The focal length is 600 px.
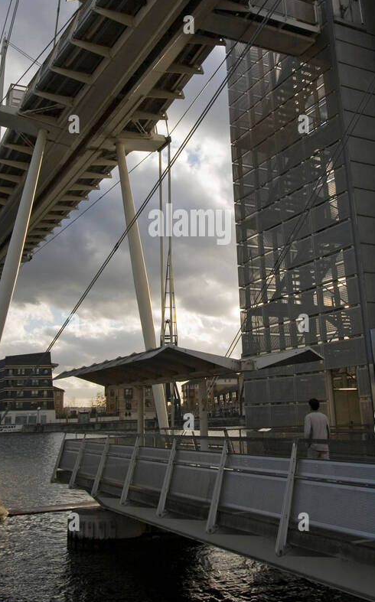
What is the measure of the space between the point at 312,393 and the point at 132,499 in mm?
10989

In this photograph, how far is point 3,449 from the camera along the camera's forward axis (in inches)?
3043

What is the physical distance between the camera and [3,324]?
70.6ft

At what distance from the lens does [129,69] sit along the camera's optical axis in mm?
18290

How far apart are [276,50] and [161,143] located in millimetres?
5654

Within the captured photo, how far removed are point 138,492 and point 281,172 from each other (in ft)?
51.6

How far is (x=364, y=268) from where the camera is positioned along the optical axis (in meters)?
20.0

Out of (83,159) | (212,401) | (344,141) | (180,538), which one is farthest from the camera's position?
(212,401)

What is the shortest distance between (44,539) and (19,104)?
47.9 ft

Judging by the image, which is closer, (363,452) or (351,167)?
(363,452)

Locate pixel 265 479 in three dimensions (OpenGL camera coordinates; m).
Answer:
(1.01, -2.27, -7.92)

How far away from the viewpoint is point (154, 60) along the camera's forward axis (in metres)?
18.3

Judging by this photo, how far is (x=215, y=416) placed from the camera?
68086 mm

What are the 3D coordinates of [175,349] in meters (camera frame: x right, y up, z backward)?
(-0.25, -0.99, -12.78)

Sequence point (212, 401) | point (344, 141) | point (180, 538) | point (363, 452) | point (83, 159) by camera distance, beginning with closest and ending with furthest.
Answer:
point (363, 452) < point (180, 538) < point (344, 141) < point (83, 159) < point (212, 401)

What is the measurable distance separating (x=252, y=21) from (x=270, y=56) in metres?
6.48

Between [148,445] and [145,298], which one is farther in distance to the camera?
[145,298]

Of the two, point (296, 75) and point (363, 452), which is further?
point (296, 75)

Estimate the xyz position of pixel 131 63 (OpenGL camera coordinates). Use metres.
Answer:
(-1.71, 7.26, -17.97)

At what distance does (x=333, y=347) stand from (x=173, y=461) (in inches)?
457

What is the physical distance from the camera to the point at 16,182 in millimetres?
27269

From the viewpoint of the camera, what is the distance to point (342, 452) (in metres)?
8.24

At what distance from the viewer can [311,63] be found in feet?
74.2
